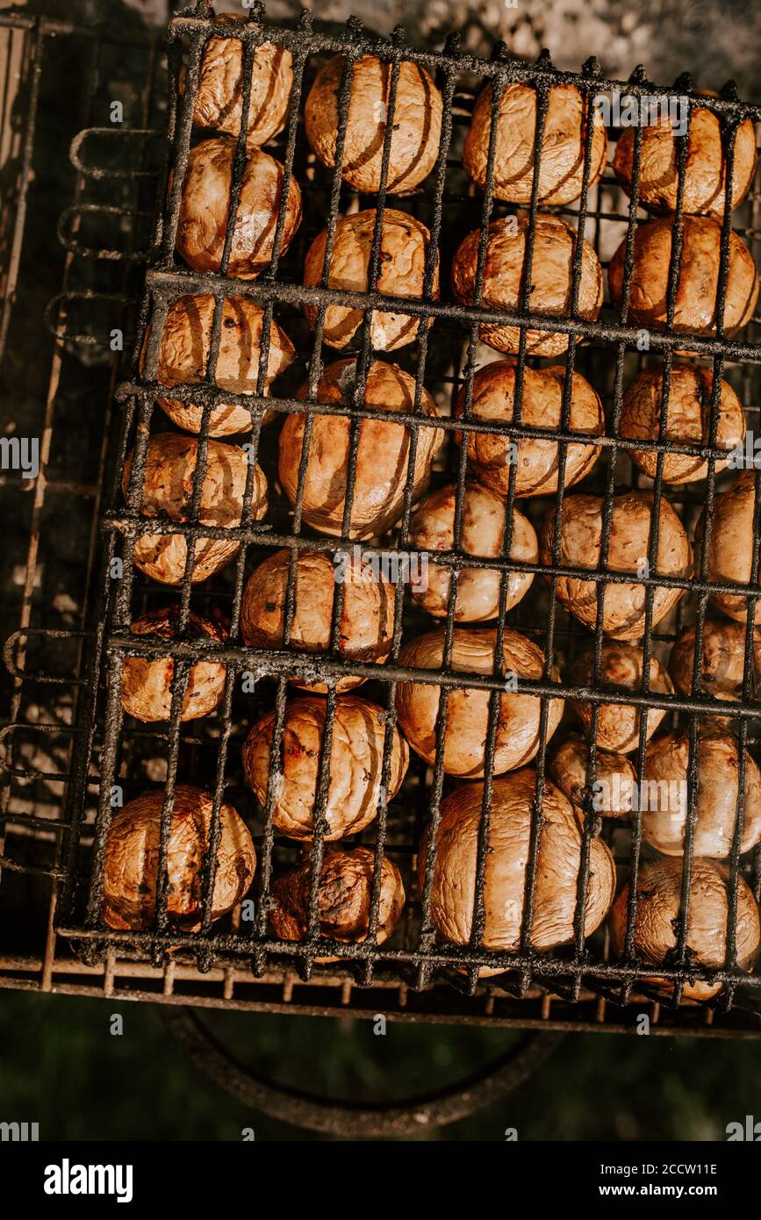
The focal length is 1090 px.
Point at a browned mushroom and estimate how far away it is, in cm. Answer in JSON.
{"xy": [369, 451], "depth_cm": 32.0}
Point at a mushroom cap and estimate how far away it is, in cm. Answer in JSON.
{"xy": [513, 867], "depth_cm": 31.9}
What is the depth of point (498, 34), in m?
0.43
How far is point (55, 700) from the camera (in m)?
0.40
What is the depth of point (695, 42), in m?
0.43
